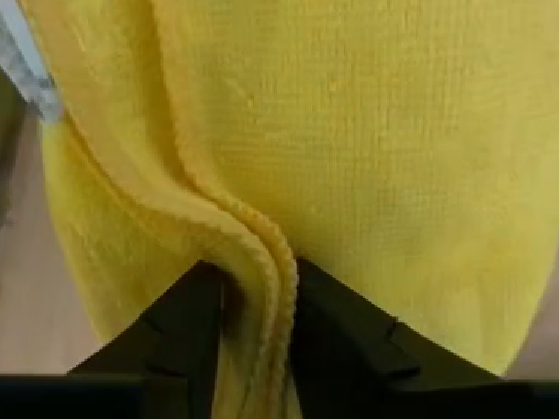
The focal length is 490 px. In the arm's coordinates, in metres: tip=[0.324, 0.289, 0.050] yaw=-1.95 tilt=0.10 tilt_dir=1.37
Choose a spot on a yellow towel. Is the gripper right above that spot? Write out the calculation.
Yellow towel: pixel (256, 247)
Going straight down, the gripper lands at: (256, 281)
Gap right in the picture: about 0.000 m
Gap up in the picture: about 0.017 m
Picture right, in the arm's axes = (cos(yaw), sin(yaw)) = (cos(-1.95), sin(-1.95)) = (-0.370, -0.929)
Picture up, in the arm's axes = (-sin(yaw), cos(yaw)) = (0.929, -0.370)
Move = gap right * picture right + gap up * picture up = 0.000 * (-0.370, -0.929) + 0.017 * (0.929, -0.370) = (0.016, -0.006) m
Goal = tip + move = (0.324, 0.289) + (0.016, -0.006) = (0.340, 0.283) m
Length of the move = sqrt(0.016^2 + (-0.006)^2) = 0.017 m
Lined up (within 0.02 m)? 0.017 < 0.02, so yes
